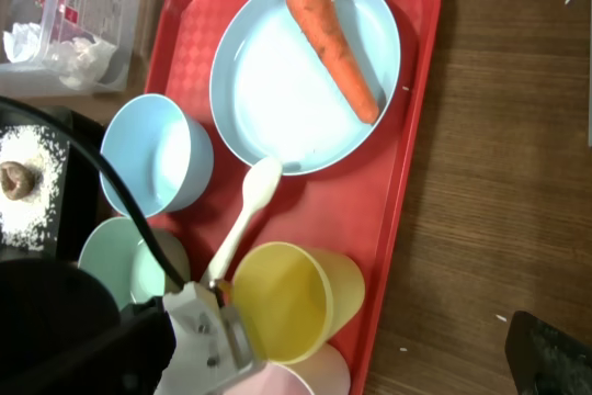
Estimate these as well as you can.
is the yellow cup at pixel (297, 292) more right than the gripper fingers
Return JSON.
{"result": false}

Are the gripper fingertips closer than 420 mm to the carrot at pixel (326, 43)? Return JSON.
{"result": true}

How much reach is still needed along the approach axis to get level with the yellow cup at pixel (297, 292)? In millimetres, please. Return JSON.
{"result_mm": 141}

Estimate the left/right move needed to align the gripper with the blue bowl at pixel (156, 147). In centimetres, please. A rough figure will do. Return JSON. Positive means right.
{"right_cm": -20}

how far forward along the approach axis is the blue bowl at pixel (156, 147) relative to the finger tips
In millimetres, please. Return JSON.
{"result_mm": 296}

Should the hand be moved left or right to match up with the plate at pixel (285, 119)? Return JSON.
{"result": "left"}

